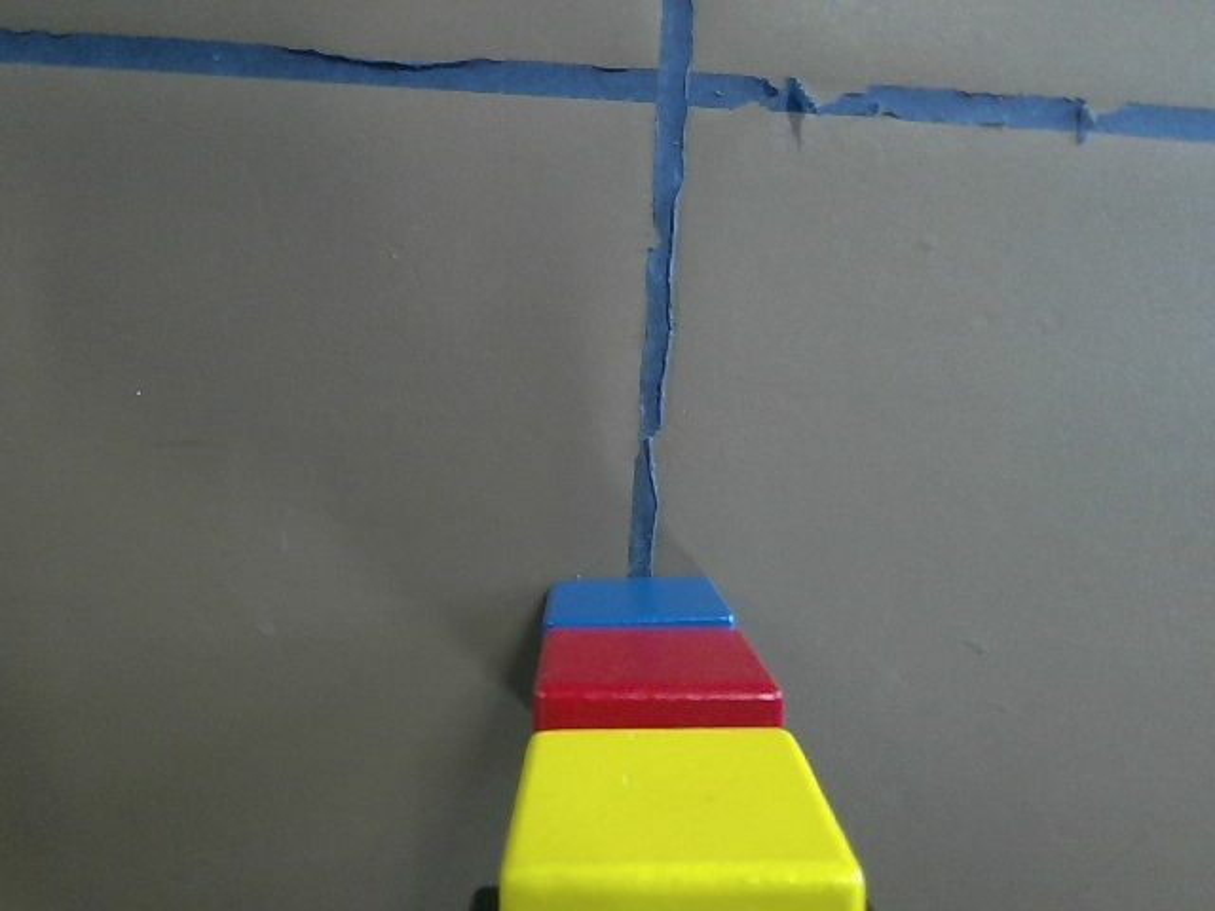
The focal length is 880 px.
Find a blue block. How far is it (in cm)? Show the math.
Location: (680, 598)
Edge pixels: (547, 603), (724, 602)
Apparent size = sqrt((724 - 547)**2 + (603 - 602)**2) = 177 px
True size ~ 4.9 cm
Depth = focal length * true size / apparent size = 880 * 4.9 / 177 = 24.4 cm
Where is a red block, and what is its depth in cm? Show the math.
Location: (621, 674)
Edge pixels: (537, 679), (770, 675)
Apparent size = sqrt((770 - 537)**2 + (679 - 675)**2) = 233 px
True size ~ 5.0 cm
Depth = focal length * true size / apparent size = 880 * 5.0 / 233 = 18.9 cm
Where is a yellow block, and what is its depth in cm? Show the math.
Location: (690, 817)
Edge pixels: (513, 819), (834, 819)
Apparent size = 834 - 513 = 321 px
True size ~ 5.0 cm
Depth = focal length * true size / apparent size = 880 * 5.0 / 321 = 13.7 cm
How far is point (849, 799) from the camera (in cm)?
28.2
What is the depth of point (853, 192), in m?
0.268
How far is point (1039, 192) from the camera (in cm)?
27.0
